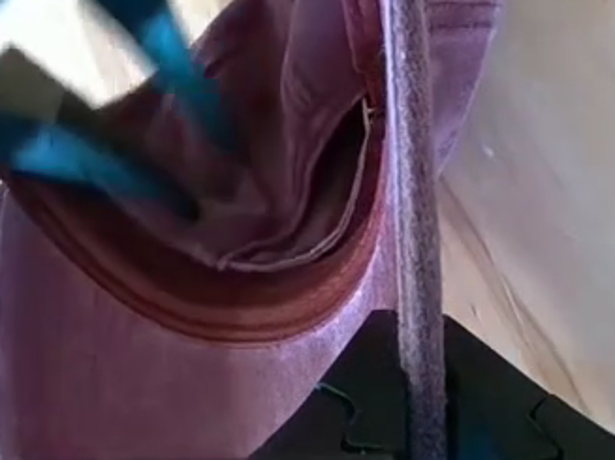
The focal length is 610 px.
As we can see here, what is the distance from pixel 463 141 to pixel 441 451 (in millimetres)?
136

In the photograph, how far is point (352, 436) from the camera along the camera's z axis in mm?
63

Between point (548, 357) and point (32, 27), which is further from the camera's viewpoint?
point (32, 27)

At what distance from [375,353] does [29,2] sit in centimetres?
37.1

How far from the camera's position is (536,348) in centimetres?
17.4

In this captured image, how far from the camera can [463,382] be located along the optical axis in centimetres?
7.7

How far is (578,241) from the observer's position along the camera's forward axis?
6.66 inches

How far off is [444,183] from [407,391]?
5.23 inches

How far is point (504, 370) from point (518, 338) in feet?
0.349

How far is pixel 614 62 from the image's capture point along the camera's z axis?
167 mm

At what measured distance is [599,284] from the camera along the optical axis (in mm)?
164

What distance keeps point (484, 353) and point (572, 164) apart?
10.8 centimetres

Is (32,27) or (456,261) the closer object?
(456,261)

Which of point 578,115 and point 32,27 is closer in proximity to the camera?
point 578,115

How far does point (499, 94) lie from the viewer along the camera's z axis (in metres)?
0.188

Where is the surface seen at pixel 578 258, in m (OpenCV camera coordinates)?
(0.079, 0.008, 0.169)

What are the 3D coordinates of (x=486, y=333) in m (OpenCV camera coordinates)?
(0.056, 0.032, 0.184)

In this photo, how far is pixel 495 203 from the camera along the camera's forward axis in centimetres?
18.6

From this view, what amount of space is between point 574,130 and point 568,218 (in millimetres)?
26

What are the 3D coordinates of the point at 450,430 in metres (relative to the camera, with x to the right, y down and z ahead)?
(0.019, 0.027, 0.079)

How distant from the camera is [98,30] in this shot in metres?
0.334
